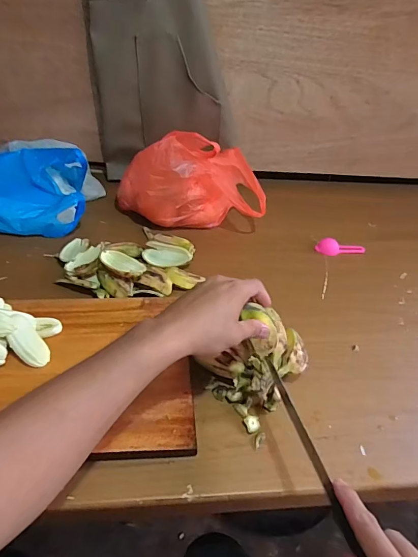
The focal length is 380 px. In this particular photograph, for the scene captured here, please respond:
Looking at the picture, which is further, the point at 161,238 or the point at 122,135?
the point at 122,135

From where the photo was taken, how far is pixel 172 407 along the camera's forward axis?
48.7cm

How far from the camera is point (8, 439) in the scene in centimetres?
27.8

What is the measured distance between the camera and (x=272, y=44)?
0.839 meters

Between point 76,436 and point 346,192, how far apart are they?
3.251 feet

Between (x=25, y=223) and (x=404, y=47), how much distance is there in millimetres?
908

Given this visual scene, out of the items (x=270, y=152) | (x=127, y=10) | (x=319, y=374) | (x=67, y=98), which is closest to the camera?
(x=319, y=374)

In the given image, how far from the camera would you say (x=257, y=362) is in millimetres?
509

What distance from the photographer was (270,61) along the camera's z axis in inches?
33.82

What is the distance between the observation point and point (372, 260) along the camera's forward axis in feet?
2.652

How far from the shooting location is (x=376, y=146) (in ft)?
3.438

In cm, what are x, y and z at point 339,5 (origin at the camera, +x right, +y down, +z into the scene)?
(27.4, -57.1, 80.1)

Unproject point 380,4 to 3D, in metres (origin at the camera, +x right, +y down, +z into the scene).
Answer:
(0.360, -0.575, 0.803)

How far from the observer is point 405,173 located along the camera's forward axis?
1134 millimetres

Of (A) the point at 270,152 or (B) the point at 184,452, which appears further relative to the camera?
(A) the point at 270,152

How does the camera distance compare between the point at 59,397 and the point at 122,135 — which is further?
the point at 122,135

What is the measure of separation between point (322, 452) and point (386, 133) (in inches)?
34.71

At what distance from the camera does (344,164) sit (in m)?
1.067

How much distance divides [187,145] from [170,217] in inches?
6.33

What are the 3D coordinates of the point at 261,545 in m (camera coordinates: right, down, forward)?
(0.142, 0.727, 1.040)

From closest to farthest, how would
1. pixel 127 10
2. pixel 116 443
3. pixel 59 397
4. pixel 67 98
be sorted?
pixel 59 397 → pixel 116 443 → pixel 127 10 → pixel 67 98

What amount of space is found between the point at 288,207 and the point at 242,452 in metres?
0.637

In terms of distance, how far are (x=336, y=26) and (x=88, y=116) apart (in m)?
0.594
